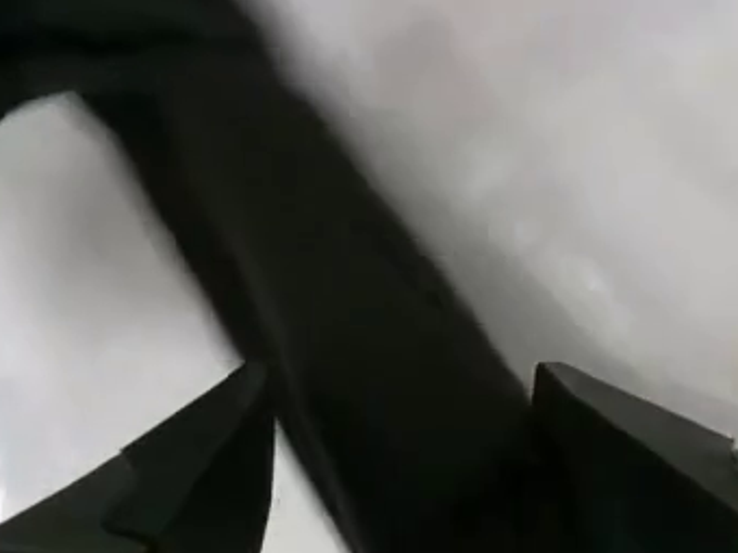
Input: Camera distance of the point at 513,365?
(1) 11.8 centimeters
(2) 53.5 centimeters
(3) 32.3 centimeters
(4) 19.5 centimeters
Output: (4)
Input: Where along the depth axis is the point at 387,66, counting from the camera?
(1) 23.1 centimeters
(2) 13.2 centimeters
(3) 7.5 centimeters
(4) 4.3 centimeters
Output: (1)
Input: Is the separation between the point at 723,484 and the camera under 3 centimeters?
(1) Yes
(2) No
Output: (2)
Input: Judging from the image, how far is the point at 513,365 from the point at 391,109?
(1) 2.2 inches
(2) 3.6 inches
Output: (2)
